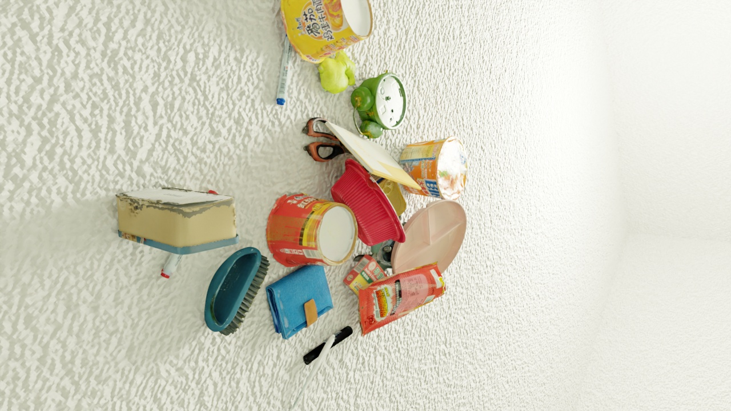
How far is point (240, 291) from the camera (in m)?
0.789
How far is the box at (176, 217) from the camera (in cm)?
66.2
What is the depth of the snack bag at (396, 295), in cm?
111.7
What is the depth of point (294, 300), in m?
0.937
